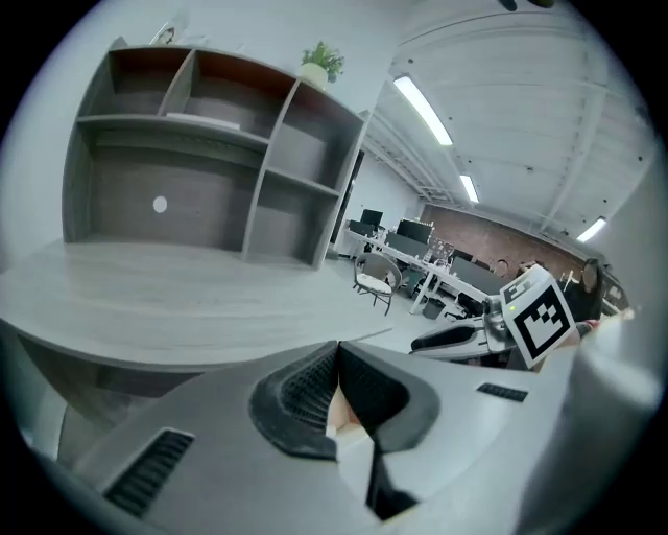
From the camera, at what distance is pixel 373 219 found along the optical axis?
10.024ft

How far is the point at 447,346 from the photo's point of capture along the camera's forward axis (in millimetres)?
159

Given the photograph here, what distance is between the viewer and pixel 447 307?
2.825m

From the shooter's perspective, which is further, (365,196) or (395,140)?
(365,196)

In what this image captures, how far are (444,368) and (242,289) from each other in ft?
1.123

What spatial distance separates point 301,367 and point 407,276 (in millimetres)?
2988

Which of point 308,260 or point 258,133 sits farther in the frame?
point 308,260

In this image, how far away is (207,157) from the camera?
329 millimetres

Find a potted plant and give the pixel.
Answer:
(321, 61)

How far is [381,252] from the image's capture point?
2824 millimetres

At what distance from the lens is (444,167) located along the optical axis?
2618 mm

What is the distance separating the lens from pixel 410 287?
272.9 centimetres

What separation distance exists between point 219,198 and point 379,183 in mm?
4002

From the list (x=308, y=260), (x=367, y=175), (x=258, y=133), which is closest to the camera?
(x=258, y=133)

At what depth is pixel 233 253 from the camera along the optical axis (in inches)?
17.64

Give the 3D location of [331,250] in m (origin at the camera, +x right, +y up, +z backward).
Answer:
(-0.060, 0.396, -3.567)

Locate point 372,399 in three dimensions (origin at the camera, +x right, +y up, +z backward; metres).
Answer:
(0.021, -0.073, -0.071)

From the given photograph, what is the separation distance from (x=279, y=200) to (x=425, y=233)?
224.0 centimetres
